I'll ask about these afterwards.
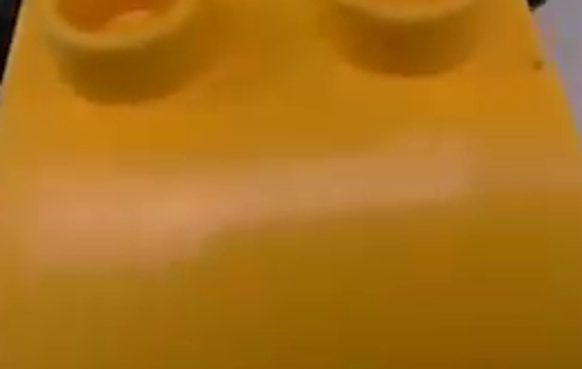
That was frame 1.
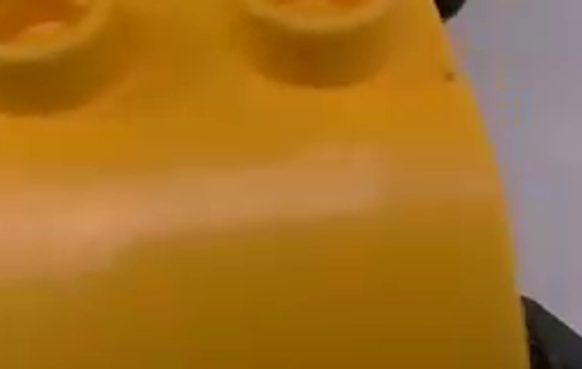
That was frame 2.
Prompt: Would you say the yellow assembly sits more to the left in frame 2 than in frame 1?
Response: yes

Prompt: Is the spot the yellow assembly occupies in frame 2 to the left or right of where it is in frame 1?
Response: left

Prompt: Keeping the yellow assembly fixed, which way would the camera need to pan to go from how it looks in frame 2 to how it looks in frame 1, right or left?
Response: left

